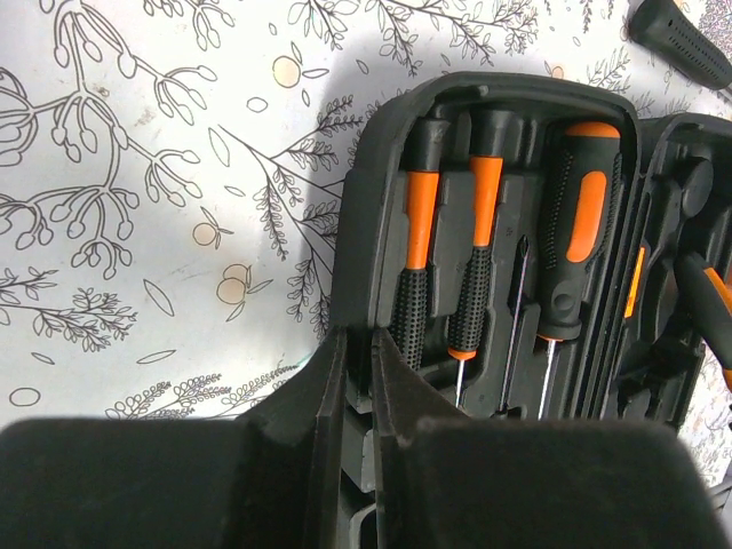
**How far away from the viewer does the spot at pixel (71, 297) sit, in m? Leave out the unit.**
0.12

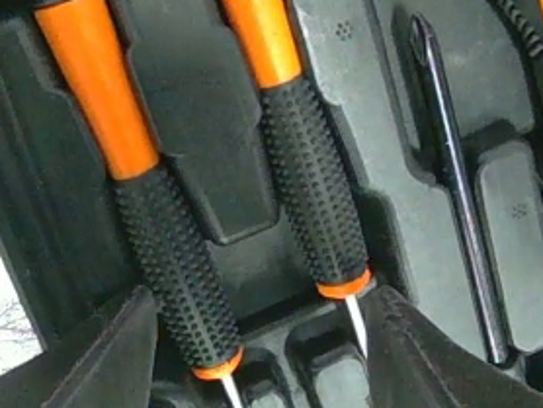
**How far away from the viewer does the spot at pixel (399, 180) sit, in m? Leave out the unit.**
0.15

